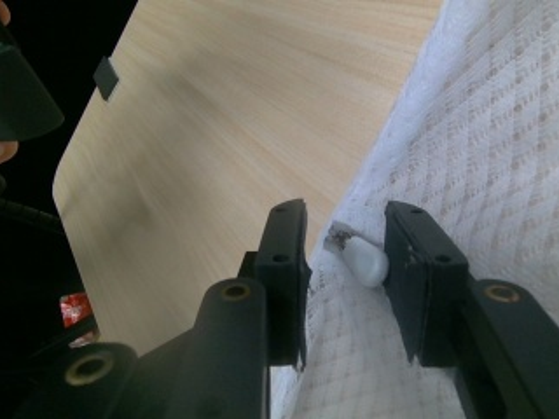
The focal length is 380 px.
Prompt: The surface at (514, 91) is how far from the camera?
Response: The depth is 10.0cm.

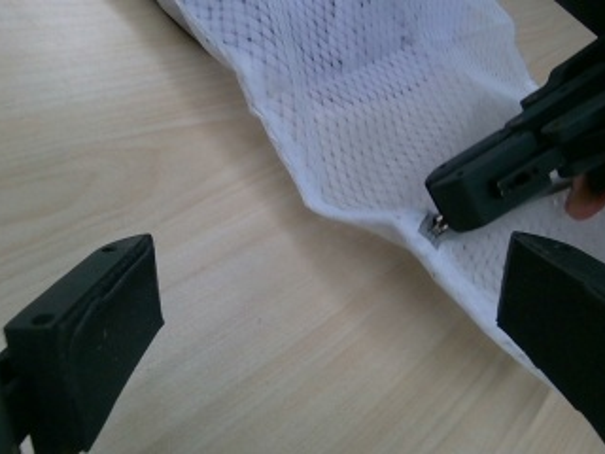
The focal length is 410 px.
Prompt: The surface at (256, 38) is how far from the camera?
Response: The depth is 20.2cm.

